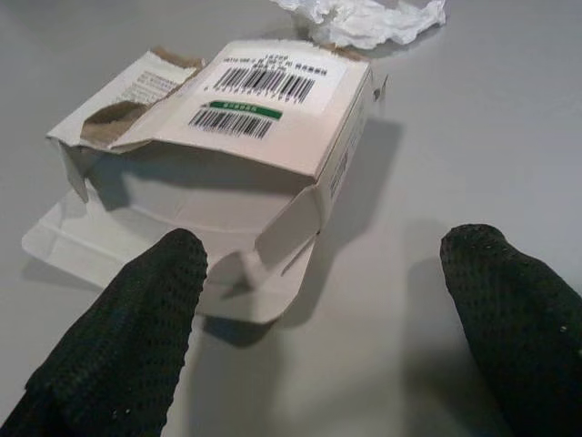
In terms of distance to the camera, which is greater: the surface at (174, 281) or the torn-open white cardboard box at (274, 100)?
the torn-open white cardboard box at (274, 100)
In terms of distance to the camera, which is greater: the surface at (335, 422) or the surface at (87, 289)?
the surface at (87, 289)
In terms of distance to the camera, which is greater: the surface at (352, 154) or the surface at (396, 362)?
the surface at (352, 154)
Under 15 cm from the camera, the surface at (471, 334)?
yes
